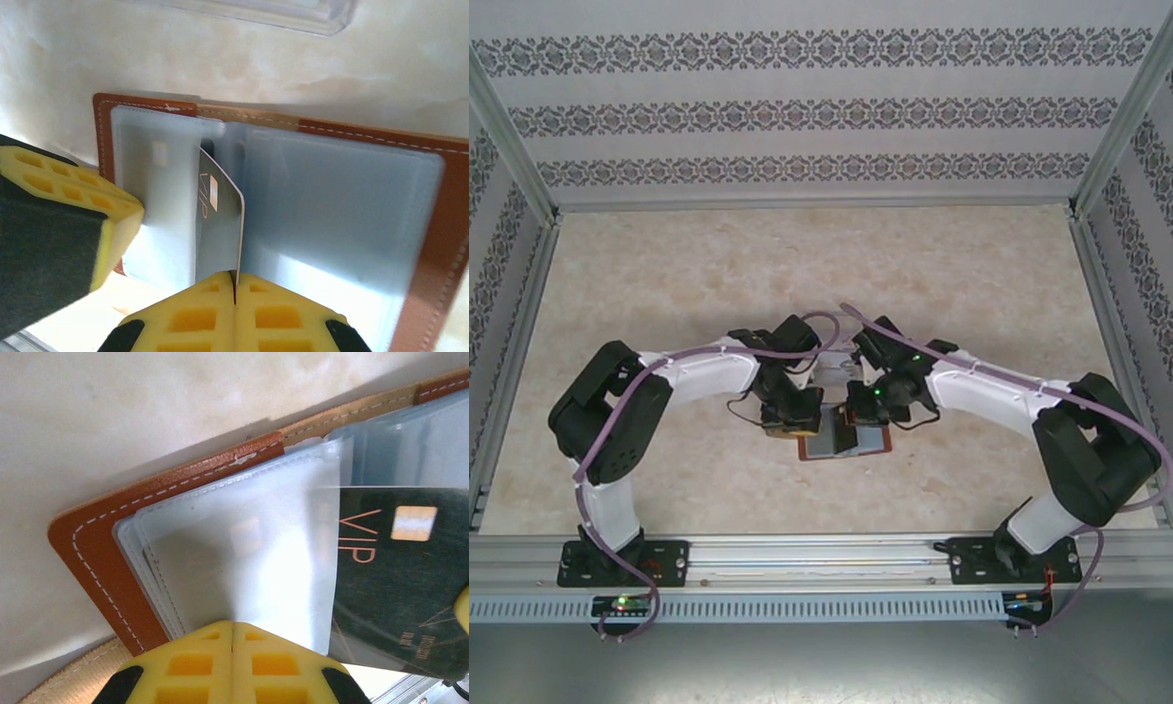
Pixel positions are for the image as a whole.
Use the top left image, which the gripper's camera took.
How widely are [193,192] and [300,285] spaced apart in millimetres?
58

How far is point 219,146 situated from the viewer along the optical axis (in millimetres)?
113

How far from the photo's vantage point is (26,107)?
167 mm

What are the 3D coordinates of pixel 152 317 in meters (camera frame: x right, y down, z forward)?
(-0.018, 0.031, 0.065)

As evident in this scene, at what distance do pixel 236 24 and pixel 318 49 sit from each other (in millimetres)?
31

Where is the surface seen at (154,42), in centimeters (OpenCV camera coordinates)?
(-3.4, -5.8, 12.1)

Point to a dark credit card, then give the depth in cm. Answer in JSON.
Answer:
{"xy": [217, 221], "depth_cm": 10.9}

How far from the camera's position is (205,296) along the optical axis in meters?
0.074

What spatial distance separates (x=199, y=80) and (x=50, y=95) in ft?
0.309

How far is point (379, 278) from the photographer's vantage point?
0.103 m

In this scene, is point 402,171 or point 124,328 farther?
point 402,171

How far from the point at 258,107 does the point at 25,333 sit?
300mm

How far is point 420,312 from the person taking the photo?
10.1 cm

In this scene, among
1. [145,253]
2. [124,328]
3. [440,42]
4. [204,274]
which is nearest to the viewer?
[124,328]

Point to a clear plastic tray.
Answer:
(278, 12)

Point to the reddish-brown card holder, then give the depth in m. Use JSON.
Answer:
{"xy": [442, 242], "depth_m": 0.091}

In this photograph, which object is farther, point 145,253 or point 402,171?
point 145,253

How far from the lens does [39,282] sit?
96 millimetres

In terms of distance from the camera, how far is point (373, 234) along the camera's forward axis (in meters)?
0.099

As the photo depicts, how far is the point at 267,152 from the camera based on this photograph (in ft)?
0.353
